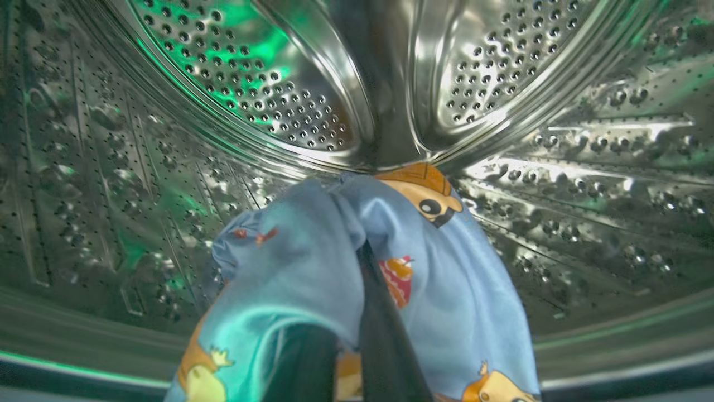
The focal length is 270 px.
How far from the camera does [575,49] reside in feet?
0.79

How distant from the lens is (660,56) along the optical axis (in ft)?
0.63

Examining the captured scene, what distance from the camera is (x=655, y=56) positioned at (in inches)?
7.62

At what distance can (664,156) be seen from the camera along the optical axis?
173mm

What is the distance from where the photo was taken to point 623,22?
0.21m

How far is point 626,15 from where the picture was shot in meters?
0.21

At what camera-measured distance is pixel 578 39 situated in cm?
23.8

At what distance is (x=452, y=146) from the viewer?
30.5 cm

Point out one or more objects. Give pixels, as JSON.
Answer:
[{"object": "clothes", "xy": [457, 279]}, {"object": "steel drum", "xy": [268, 84]}]

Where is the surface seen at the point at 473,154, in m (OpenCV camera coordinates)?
(0.128, -0.044, 0.304)
